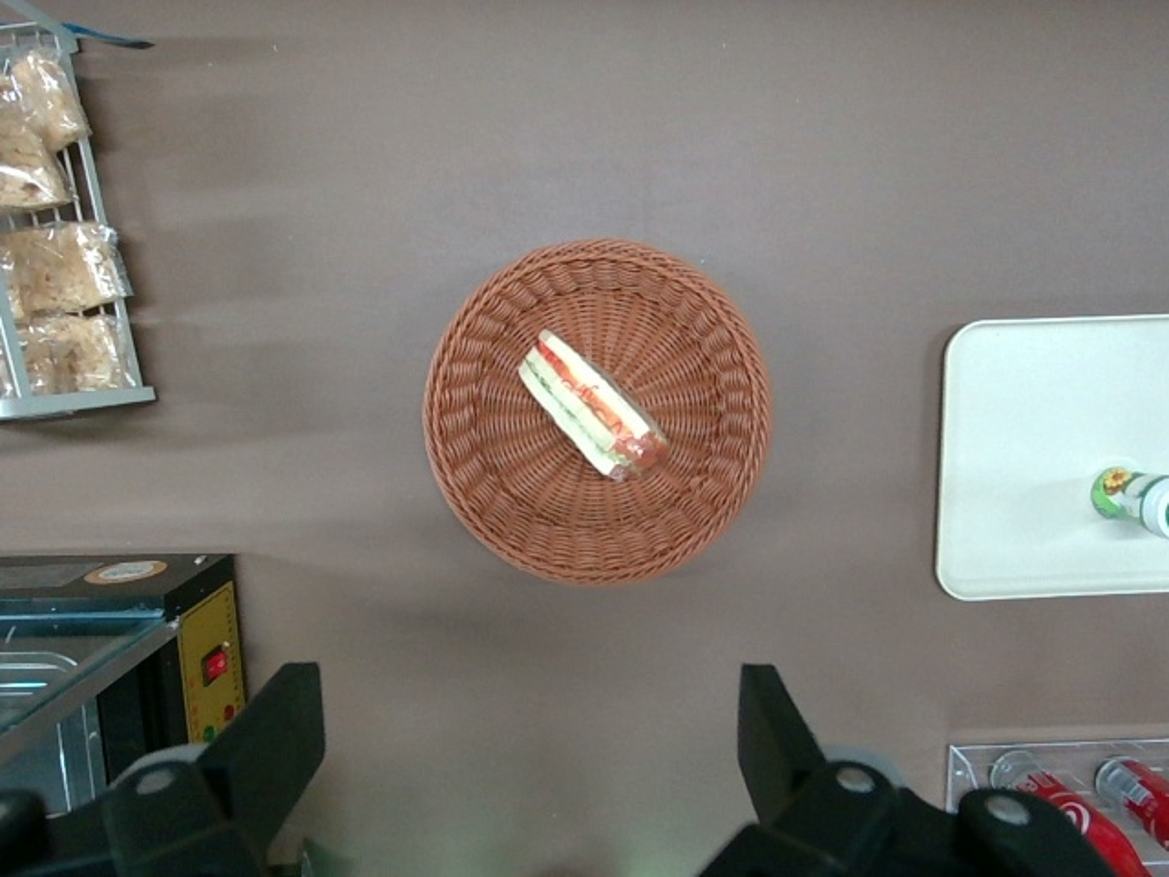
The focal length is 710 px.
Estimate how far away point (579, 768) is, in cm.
67.5
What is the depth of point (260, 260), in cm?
59.7
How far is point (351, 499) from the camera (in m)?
0.634
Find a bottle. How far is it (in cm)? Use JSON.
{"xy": [1137, 497], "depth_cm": 59.6}
